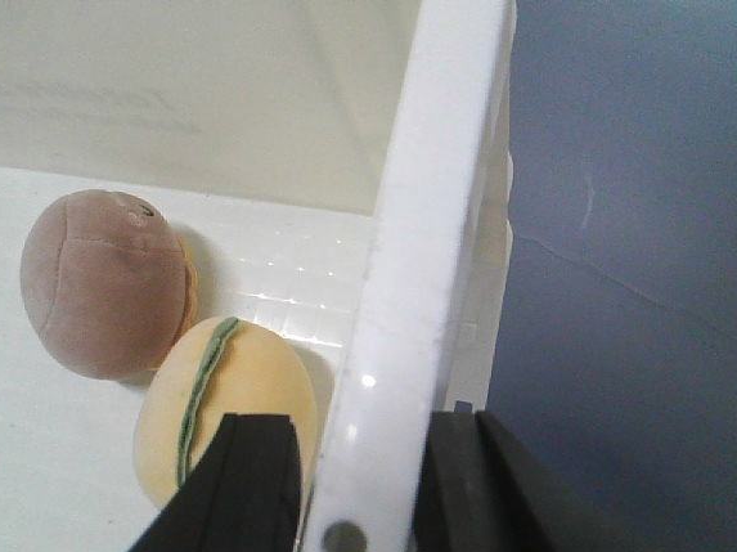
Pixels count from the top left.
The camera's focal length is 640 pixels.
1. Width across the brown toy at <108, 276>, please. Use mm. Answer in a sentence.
Side to side, the width of the brown toy at <108, 276> is about 78 mm.
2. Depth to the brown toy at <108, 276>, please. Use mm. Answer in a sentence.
In this image, the depth of the brown toy at <108, 276> is roughly 290 mm.
